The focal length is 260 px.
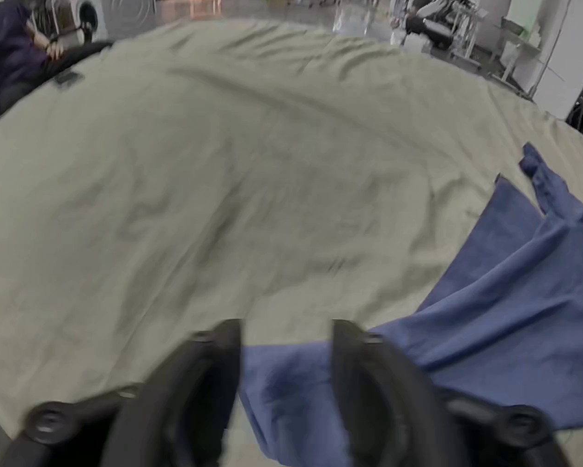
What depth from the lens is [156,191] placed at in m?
0.230

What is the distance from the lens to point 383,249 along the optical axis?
21.3 centimetres

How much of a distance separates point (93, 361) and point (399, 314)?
0.229 metres

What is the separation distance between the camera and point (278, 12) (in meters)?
3.109

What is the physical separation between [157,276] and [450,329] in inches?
8.86

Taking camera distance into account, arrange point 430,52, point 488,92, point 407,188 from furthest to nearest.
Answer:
point 430,52 > point 488,92 > point 407,188

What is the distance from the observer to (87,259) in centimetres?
18.3

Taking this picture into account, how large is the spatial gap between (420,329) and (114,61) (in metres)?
0.766

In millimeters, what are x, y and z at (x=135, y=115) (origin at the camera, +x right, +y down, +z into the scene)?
(-222, -162, 303)

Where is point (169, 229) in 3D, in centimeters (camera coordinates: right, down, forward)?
(-10.3, -0.2, 20.9)

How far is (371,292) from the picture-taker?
19.1cm

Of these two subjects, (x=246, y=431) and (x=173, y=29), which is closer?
(x=246, y=431)

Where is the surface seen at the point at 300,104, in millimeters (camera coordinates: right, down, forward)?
(12, -179, 336)

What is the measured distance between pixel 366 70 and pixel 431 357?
0.518 metres

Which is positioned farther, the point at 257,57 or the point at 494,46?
the point at 494,46

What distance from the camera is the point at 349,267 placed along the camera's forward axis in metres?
0.202

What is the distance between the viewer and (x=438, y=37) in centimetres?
251.8

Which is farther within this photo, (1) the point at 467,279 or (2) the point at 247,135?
(2) the point at 247,135

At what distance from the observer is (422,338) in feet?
0.542

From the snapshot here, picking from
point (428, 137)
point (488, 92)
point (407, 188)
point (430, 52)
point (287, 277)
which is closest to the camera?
point (287, 277)

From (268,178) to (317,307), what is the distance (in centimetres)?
13.1

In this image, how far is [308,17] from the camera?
3.021 meters

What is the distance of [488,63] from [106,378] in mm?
5160
